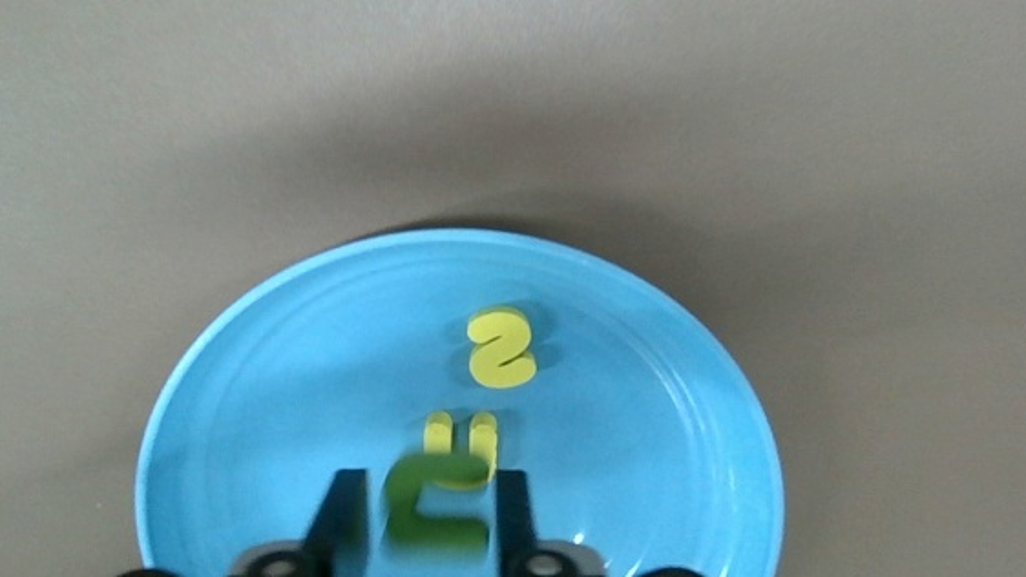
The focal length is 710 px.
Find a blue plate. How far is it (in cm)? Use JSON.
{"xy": [639, 435], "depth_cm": 22.1}
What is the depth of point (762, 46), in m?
0.199
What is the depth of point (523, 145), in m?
0.207
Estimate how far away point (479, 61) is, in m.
0.200
